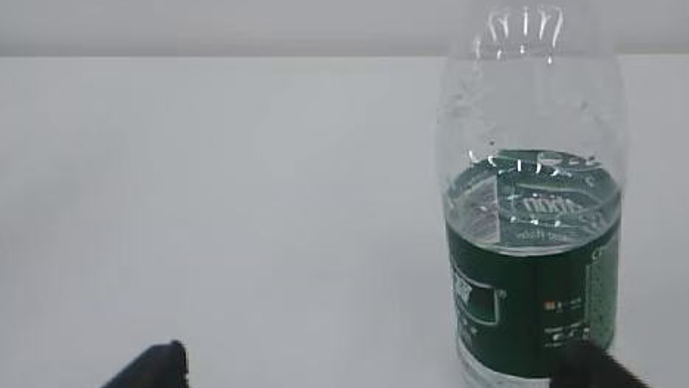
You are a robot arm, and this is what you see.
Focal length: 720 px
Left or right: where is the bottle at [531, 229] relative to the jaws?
right

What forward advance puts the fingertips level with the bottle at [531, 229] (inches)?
3.7

